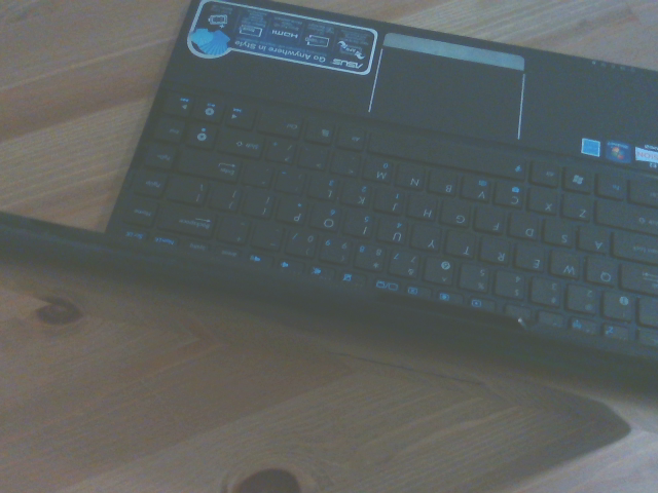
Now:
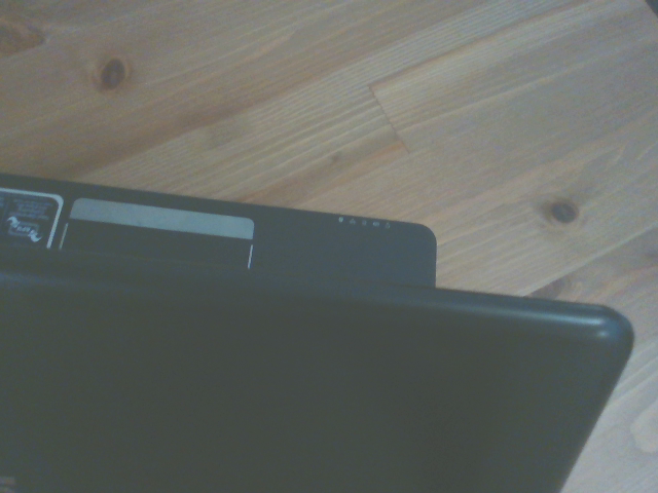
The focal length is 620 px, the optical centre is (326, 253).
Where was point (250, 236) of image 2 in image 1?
[522, 68]
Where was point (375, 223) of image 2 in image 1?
[622, 67]
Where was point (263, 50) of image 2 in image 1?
out of view
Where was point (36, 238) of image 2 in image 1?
[361, 57]
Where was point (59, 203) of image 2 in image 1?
[374, 35]
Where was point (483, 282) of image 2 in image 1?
out of view
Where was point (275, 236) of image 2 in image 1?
[541, 70]
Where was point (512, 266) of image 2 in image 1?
out of view
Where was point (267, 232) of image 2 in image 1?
[535, 67]
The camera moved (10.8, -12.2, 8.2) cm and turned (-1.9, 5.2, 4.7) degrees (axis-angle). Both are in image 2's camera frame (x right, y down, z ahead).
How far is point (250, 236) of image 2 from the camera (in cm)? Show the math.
In image 1: (522, 68)
Lens distortion: small
Corrected for the turn = (522, 68) rotated by (1.9, -5.2, -4.7) degrees = (447, 37)
Parallax in y = 37 - 236 = -199 px
Pixels from centre = 37 - 253 = -216 px
Depth = (focal length * move down - pixels from centre * move ahead) / parallax = (620 * (-12.2) - (-216) * 8.2) / (-199) = (-7564 - (-1771.2)) / (-199) = -5792.8 / (-199) = 29.1 cm
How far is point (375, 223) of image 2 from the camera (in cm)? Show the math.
In image 1: (622, 67)
Lens distortion: small
Corrected for the turn = (622, 67) rotated by (1.9, -5.2, -4.7) degrees = (542, 31)
Parallax in y = 31 - 223 = -192 px
Pixels from centre = 31 - 253 = -222 px
Depth = (focal length * move down - pixels from centre * move ahead) / parallax = (620 * (-12.2) - (-222) * 8.2) / (-192) = (-7564 - (-1820.4)) / (-192) = -5743.6 / (-192) = 29.9 cm
